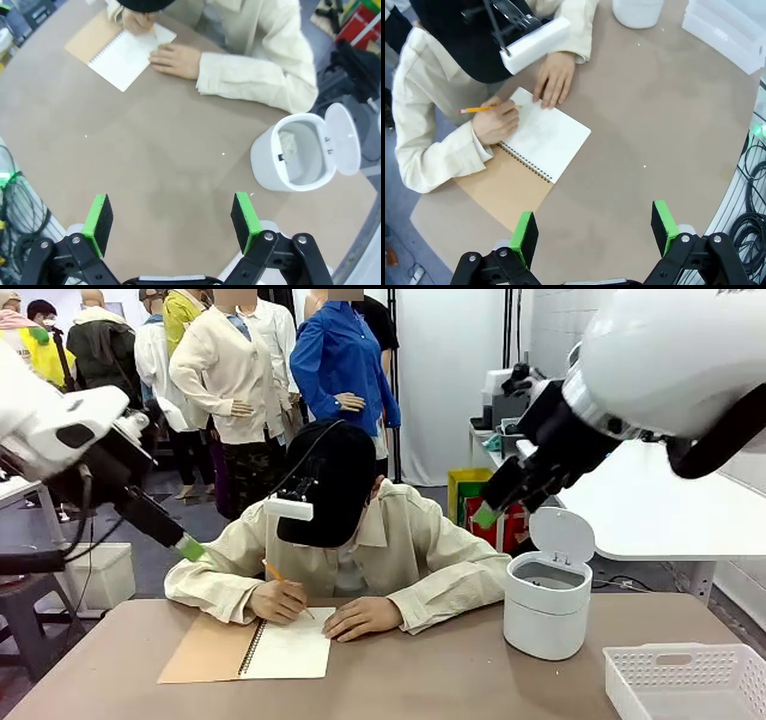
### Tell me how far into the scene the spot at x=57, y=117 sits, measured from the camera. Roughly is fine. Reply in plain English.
The spot at x=57, y=117 sits about 19 inches away.

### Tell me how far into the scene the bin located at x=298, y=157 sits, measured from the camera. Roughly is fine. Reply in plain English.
The bin located at x=298, y=157 sits about 17 inches away.

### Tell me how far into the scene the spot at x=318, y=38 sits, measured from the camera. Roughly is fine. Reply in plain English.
The spot at x=318, y=38 sits about 61 inches away.

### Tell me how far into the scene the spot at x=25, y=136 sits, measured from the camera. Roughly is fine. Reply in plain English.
The spot at x=25, y=136 sits about 19 inches away.

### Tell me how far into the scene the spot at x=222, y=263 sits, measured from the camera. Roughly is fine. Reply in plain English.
The spot at x=222, y=263 sits about 17 inches away.

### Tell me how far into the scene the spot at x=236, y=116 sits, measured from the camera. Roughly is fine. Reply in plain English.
The spot at x=236, y=116 sits about 19 inches away.

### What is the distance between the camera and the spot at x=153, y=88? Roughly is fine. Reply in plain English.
About 20 inches from the camera.

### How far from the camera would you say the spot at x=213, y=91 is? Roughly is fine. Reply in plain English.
Roughly 18 inches.

